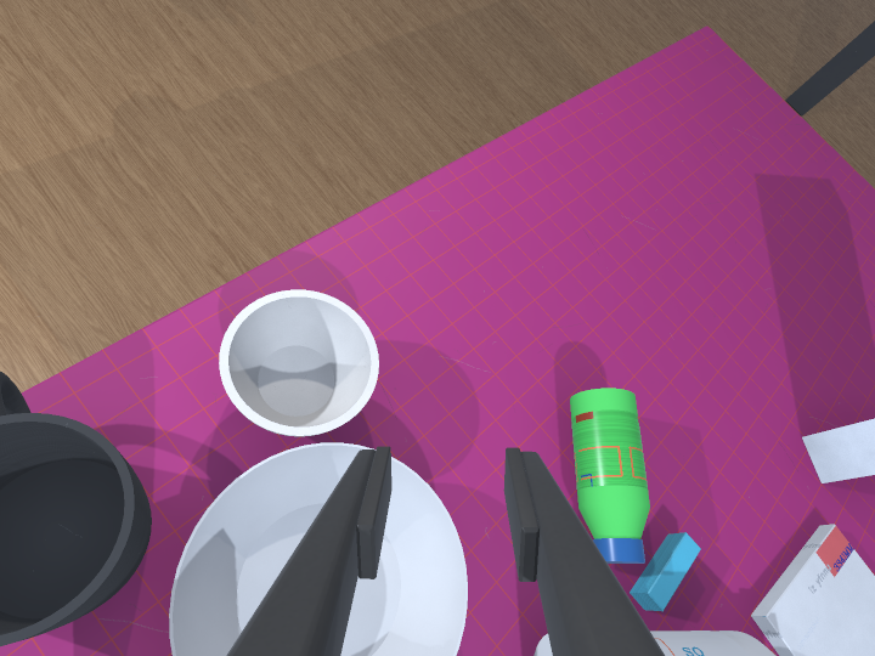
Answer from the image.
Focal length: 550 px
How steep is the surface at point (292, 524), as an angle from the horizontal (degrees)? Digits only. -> 0
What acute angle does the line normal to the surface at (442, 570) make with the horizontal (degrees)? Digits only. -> 38
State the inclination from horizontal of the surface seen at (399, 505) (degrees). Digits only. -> 49
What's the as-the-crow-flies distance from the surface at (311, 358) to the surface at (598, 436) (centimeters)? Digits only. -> 19
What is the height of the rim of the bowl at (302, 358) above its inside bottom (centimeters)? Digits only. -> 4
